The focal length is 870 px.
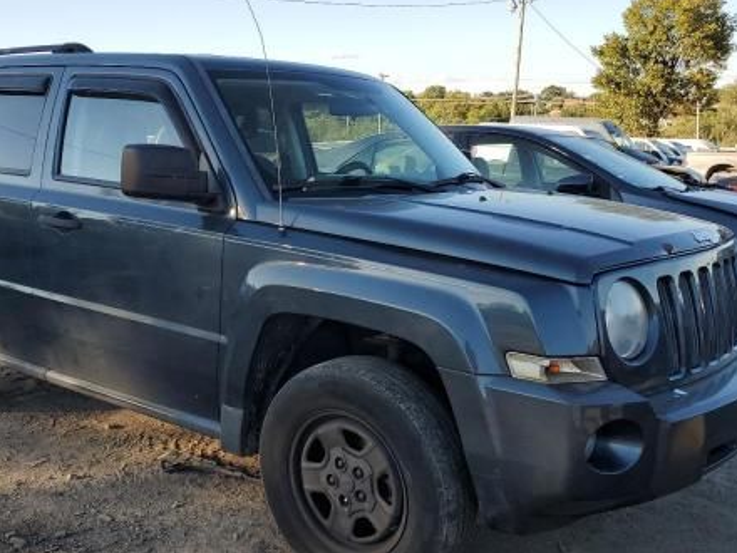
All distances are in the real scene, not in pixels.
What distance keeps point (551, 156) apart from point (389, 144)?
337cm

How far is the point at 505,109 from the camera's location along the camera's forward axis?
173 ft

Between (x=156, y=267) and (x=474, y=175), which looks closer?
(x=156, y=267)

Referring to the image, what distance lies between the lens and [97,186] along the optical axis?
3673mm

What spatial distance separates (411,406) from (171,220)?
1.27 metres

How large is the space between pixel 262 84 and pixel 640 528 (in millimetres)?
2441

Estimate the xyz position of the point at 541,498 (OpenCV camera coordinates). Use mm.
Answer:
(515, 662, 2593)

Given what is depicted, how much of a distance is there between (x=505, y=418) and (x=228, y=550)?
1.33 m

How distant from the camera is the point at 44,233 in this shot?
382 centimetres

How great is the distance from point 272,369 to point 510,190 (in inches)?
58.3

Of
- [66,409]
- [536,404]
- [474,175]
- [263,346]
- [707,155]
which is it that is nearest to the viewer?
[536,404]

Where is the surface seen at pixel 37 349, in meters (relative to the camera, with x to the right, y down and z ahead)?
(-1.57, 0.34, 4.02)

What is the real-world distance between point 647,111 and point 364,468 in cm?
4057

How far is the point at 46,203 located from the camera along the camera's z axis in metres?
3.81

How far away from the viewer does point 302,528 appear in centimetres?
308

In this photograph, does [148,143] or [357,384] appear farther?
[148,143]

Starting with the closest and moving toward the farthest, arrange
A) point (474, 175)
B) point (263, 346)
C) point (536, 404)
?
point (536, 404) → point (263, 346) → point (474, 175)

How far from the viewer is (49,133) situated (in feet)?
12.9

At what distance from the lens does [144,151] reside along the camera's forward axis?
10.2 ft

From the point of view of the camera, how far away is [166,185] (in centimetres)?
313

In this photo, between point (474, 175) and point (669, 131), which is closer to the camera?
point (474, 175)

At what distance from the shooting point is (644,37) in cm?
3934

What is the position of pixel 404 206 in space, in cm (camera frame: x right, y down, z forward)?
(13, -26, 323)
